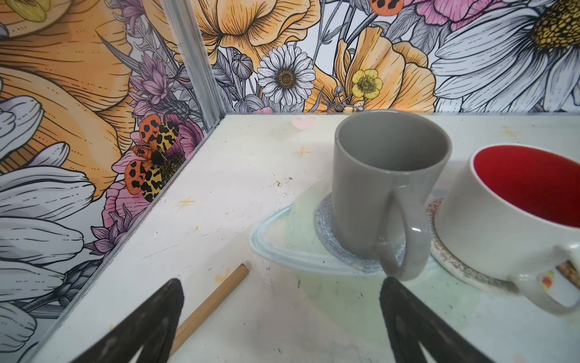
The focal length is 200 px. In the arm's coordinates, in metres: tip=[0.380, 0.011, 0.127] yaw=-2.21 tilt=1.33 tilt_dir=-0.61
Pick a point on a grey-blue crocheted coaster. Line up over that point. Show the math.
Grey-blue crocheted coaster: at (369, 266)
Going straight down, the gripper lands at: (297, 353)
Error right in the picture ≈ 0.078 m
Error up in the picture ≈ 0.061 m
Picture right, in the arm's axes = (cos(yaw), sin(yaw)) = (cos(-2.21), sin(-2.21)) = (-0.597, -0.803)
Picture up, in the arm's axes = (-sin(yaw), cos(yaw)) = (0.803, -0.597)
Move = error right * picture right + error up * picture up = 0.078 * (-0.597, -0.803) + 0.061 * (0.803, -0.597) = (0.002, -0.099) m
New position = tip + move = (0.380, 0.011) + (0.002, -0.099) = (0.382, -0.088) m
Distance to move = sqrt(0.002^2 + (-0.099)^2) = 0.099 m
Lined up to begin with (within 0.02 m)? 0.099 >= 0.02, so no
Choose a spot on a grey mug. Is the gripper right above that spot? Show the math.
Grey mug: at (391, 146)
Going straight down, the gripper lands at: (297, 353)
Error right in the picture ≈ 0.105 m
Error up in the picture ≈ 0.124 m
Picture right, in the arm's axes = (cos(yaw), sin(yaw)) = (cos(-2.21), sin(-2.21)) = (-0.597, -0.803)
Picture up, in the arm's axes = (-sin(yaw), cos(yaw)) = (0.803, -0.597)
Move = error right * picture right + error up * picture up = 0.105 * (-0.597, -0.803) + 0.124 * (0.803, -0.597) = (0.037, -0.158) m
New position = tip + move = (0.380, 0.011) + (0.037, -0.158) = (0.417, -0.147) m
Distance to move = sqrt(0.037^2 + (-0.158)^2) = 0.162 m
Lined up (within 0.02 m)? 0.162 >= 0.02, so no
